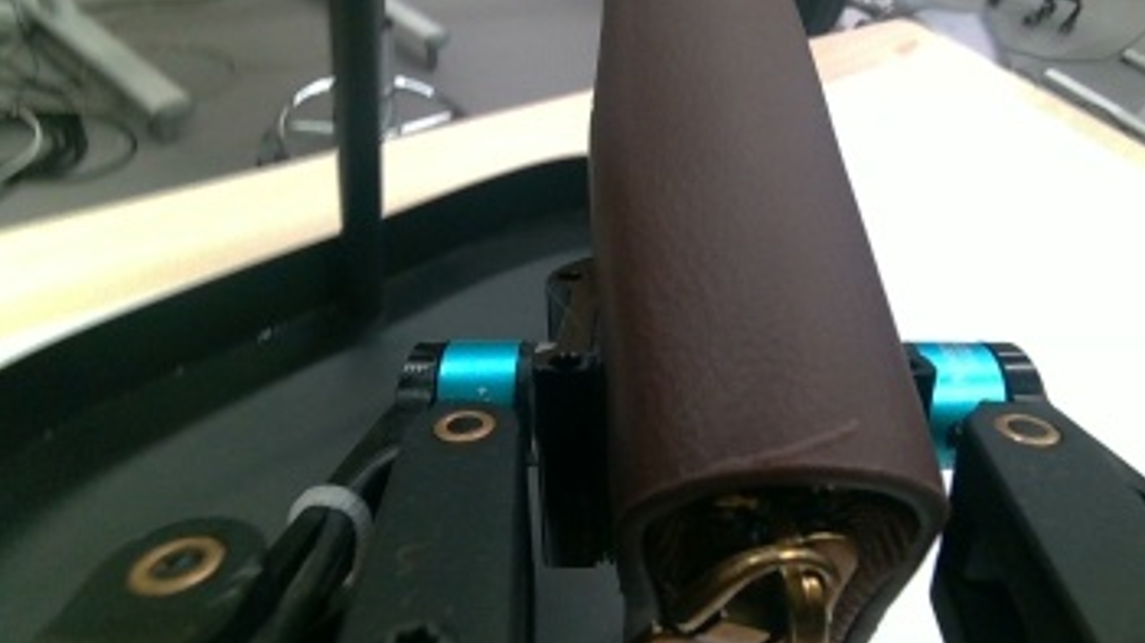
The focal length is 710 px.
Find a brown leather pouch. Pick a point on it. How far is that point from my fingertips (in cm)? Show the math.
Where the fingertips would meet: at (703, 350), depth ≈ 11.2 cm
Brown leather pouch: at (781, 504), depth ≈ 7.2 cm
Forward = object depth − fingertip depth = 7.2 − 11.2 = -4.0 cm
Right of the fingertips ≈ 0.4 cm
Down from the fingertips ≈ 1.3 cm
Distance = √(forward² + right² + down²) = √((-4.0)² + 0.4² + 1.3²) = 4.2 cm
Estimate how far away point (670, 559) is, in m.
0.075
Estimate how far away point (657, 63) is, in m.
0.109
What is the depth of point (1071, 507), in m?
0.065
